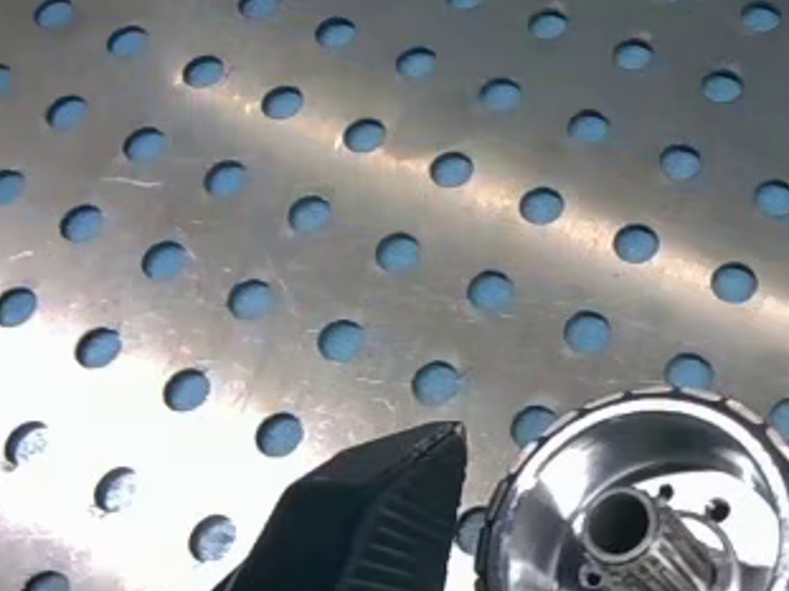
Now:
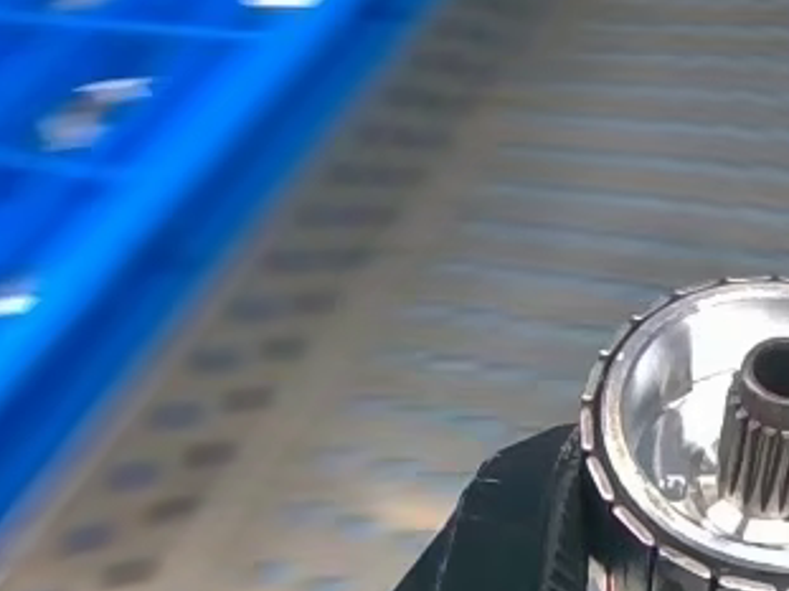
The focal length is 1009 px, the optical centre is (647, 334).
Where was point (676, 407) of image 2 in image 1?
moved
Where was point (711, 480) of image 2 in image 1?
moved
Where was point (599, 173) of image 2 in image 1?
out of view
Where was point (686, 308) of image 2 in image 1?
moved
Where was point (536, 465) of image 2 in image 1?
on the gripper
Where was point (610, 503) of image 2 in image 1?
on the gripper
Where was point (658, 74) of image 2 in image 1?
out of view
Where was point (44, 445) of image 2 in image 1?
out of view
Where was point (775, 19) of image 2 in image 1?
out of view
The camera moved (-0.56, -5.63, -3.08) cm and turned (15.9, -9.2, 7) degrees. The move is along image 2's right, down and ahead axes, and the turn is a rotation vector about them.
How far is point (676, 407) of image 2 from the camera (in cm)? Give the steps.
Match in image 1: it moved, so can't triangulate
Depth by eye ≈ 9.8 cm
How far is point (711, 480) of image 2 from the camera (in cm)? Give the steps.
Match in image 1: it moved, so can't triangulate
Depth by eye ≈ 9.5 cm
